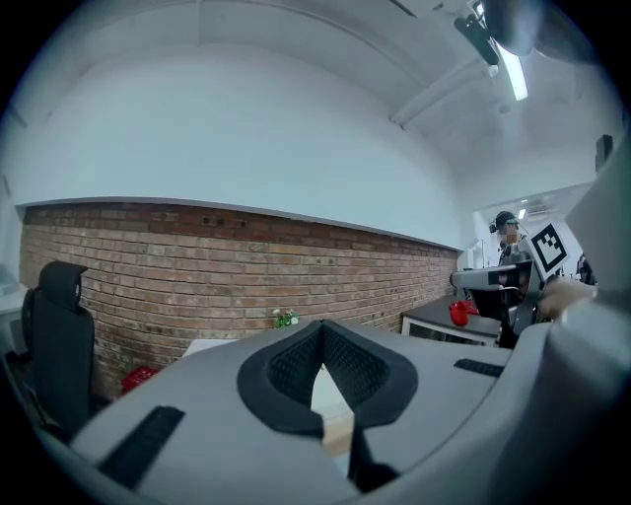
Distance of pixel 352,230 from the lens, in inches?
40.6 in.
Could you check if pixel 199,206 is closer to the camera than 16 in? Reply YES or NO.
NO
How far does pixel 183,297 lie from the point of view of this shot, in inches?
It's roughly 22.9 in from the lens.
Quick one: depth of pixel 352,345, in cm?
About 7.7 cm.
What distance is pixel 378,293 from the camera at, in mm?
Approximately 1093 mm.
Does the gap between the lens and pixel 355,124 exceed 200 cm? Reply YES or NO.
NO
